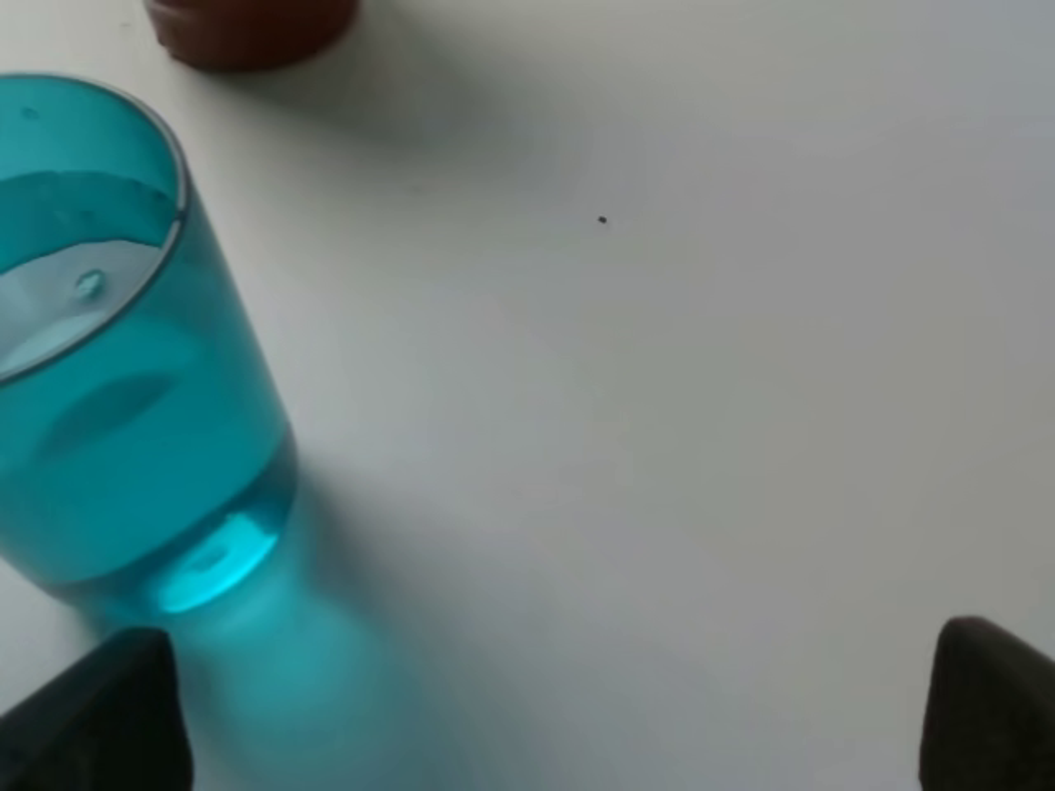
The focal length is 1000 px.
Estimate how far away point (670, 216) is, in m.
0.283
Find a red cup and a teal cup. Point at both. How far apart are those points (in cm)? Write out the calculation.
Red cup: at (249, 27), depth ≈ 30.6 cm
Teal cup: at (117, 363), depth ≈ 15.2 cm
Difference in the image plane ≈ 10.9 cm
Depth difference = 30.6 - 15.2 = 15.4 cm
Total distance = √(difference in the image plane² + depth difference²) = √(10.9² + 15.4²) = 18.9 cm
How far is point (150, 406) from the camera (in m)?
0.164
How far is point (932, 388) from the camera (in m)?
0.251
